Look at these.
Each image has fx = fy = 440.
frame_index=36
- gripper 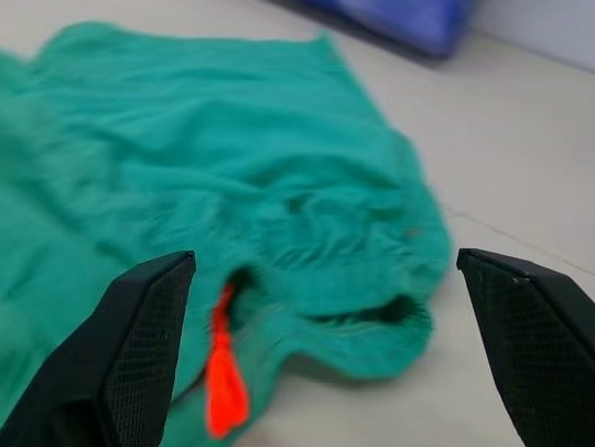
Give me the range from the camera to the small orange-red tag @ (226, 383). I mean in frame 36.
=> It's about 15.0 cm away.
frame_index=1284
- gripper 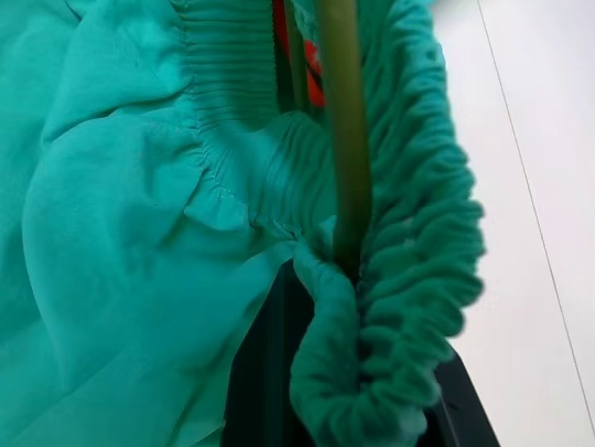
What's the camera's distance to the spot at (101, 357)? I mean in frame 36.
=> The depth is 6.0 cm.
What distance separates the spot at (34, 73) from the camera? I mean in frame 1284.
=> Depth: 10.5 cm.
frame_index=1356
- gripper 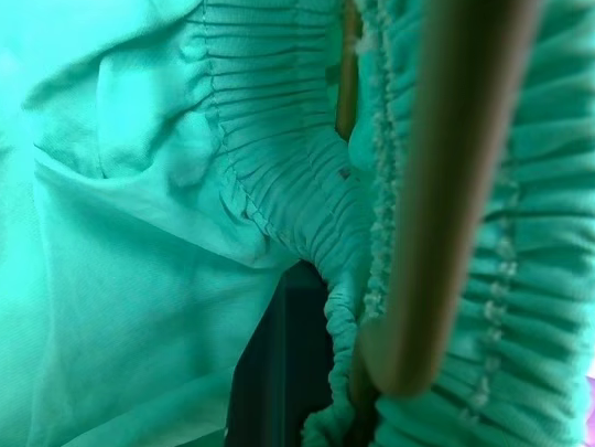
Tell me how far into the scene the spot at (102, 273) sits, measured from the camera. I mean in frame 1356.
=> Its depth is about 9.2 cm.
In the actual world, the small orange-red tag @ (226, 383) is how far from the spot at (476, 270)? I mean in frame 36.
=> My estimate is 9.4 cm.
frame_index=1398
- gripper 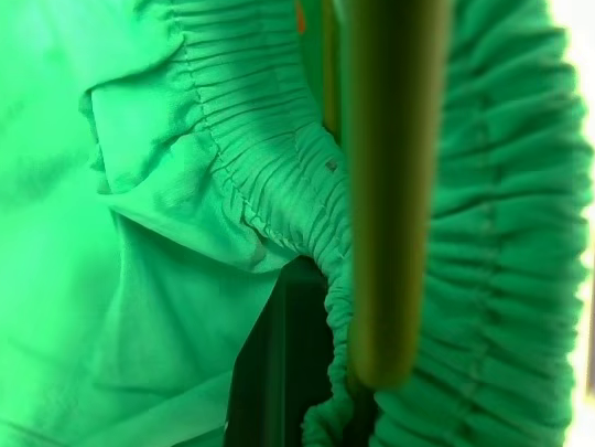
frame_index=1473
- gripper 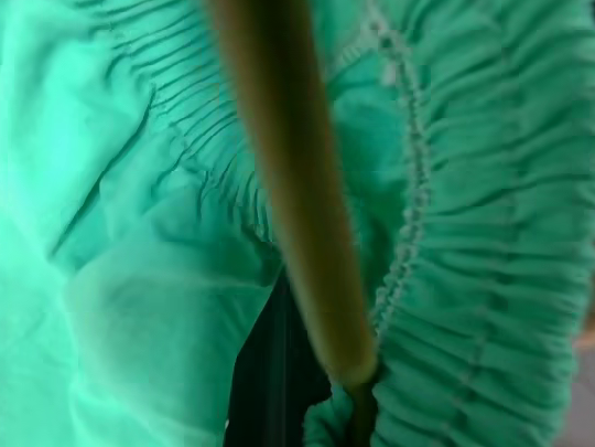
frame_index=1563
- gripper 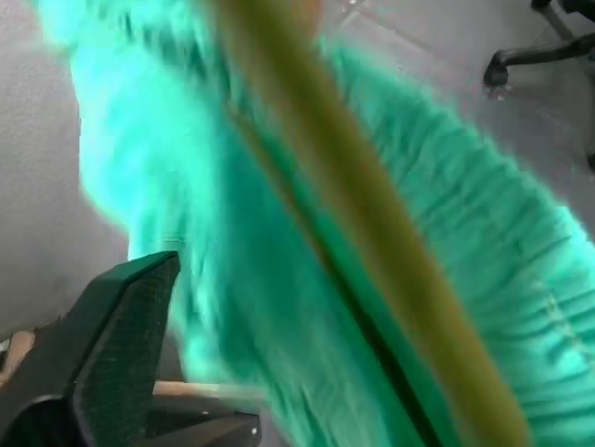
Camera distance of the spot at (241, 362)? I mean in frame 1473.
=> The camera is 6.9 cm from the spot at (241, 362).
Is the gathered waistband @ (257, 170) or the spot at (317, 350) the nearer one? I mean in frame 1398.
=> The spot at (317, 350) is closest.
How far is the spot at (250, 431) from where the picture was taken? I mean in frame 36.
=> About 14.5 cm from the camera.
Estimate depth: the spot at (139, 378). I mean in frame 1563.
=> Close to 8.4 cm.
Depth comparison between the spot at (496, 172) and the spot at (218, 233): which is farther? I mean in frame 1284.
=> The farther one is the spot at (496, 172).
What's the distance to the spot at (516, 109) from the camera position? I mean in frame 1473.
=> Depth: 8.8 cm.
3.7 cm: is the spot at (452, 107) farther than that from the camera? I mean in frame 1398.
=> Yes.
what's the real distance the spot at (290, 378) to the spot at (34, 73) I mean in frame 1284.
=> I get 9.8 cm.
